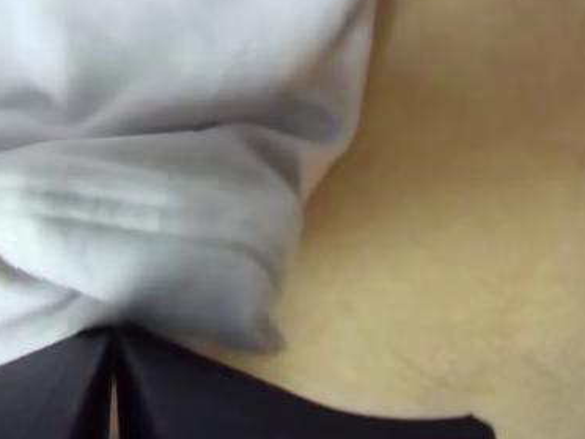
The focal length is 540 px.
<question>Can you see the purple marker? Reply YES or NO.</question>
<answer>NO</answer>
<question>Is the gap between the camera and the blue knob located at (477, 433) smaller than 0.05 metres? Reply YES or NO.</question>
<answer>blue knob not visible</answer>
